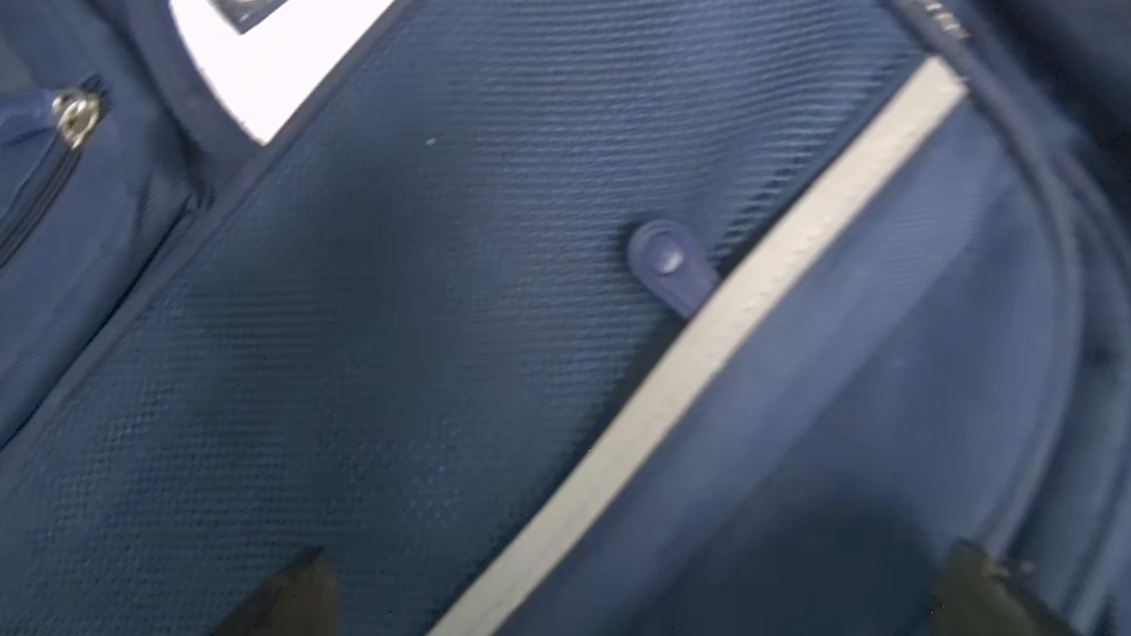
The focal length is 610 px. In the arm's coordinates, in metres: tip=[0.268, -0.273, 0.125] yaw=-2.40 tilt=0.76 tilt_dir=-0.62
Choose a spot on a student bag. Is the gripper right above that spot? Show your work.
Student bag: at (516, 112)
Where the gripper would land: (645, 556)
Offset right in the picture ≈ -0.028 m
Offset up in the picture ≈ 0.084 m
Picture right, in the arm's axes = (cos(yaw), sin(yaw)) = (cos(-2.40), sin(-2.40)) = (-0.737, -0.675)
Picture up, in the arm's axes = (-sin(yaw), cos(yaw)) = (0.675, -0.737)
Move = offset right × picture right + offset up × picture up = -0.028 × (-0.737, -0.675) + 0.084 × (0.675, -0.737) = (0.077, -0.043) m
Goal = tip + move = (0.268, -0.273) + (0.077, -0.043) = (0.345, -0.316) m
Distance to move = √(0.077² + (-0.043)²) = 0.088 m
Lined up (within 0.02 m)? 0.088 ≥ 0.02, so no
